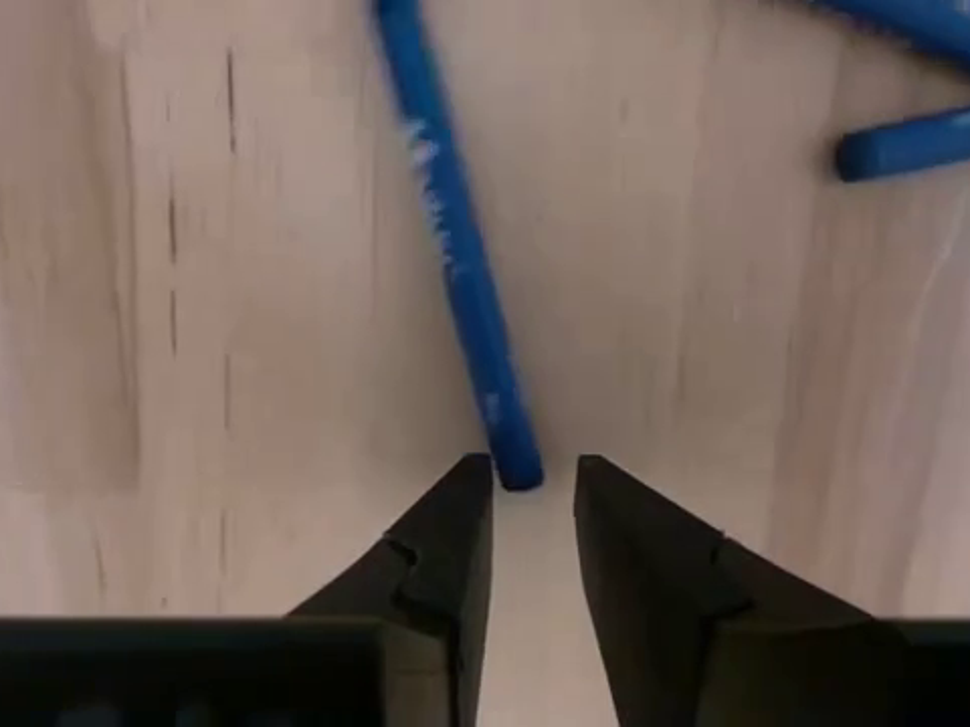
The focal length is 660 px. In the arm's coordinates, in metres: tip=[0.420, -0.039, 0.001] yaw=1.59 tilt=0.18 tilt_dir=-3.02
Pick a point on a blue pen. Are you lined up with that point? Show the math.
Blue pen: pixel (445, 190)
Where the gripper would land: (541, 477)
Gap right in the picture ≈ -0.015 m
Gap up in the picture ≈ 0.046 m
Picture right, in the arm's axes = (cos(yaw), sin(yaw)) = (cos(1.59), sin(1.59)) = (-0.019, 1.000)
Picture up, in the arm's axes = (-sin(yaw), cos(yaw)) = (-1.000, -0.019)
Move = gap right · picture right + gap up · picture up = -0.015 · (-0.019, 1.000) + 0.046 · (-1.000, -0.019) = (-0.046, -0.016) m
Goal = tip + move = (0.420, -0.039) + (-0.046, -0.016) = (0.374, -0.055) m
Length of the move = √((-0.046)² + (-0.016)²) = 0.049 m
Lined up (within 0.02 m)? 0.049 ≥ 0.02, so no
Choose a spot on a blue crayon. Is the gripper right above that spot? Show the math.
Blue crayon: pixel (964, 31)
Where the gripper would land: (541, 477)
Gap right in the picture ≈ 0.057 m
Gap up in the picture ≈ 0.068 m
Picture right, in the arm's axes = (cos(yaw), sin(yaw)) = (cos(1.59), sin(1.59)) = (-0.019, 1.000)
Picture up, in the arm's axes = (-sin(yaw), cos(yaw)) = (-1.000, -0.019)
Move = gap right · picture right + gap up · picture up = 0.057 · (-0.019, 1.000) + 0.068 · (-1.000, -0.019) = (-0.069, 0.056) m
Goal = tip + move = (0.420, -0.039) + (-0.069, 0.056) = (0.351, 0.017) m
Length of the move = √((-0.069)² + 0.056²) = 0.089 m
Lined up (within 0.02 m)? 0.089 ≥ 0.02, so no
